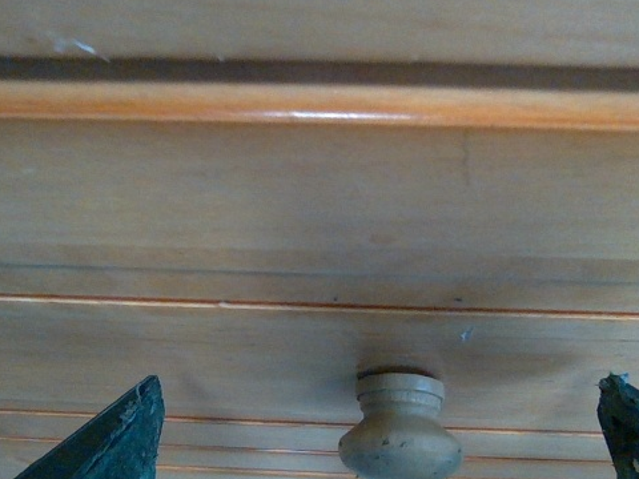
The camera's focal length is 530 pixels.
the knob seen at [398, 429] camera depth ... 9.6 cm
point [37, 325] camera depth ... 9.4 cm
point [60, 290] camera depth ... 8.4 cm
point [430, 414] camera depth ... 10.2 cm
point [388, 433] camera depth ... 9.5 cm
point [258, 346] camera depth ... 9.7 cm
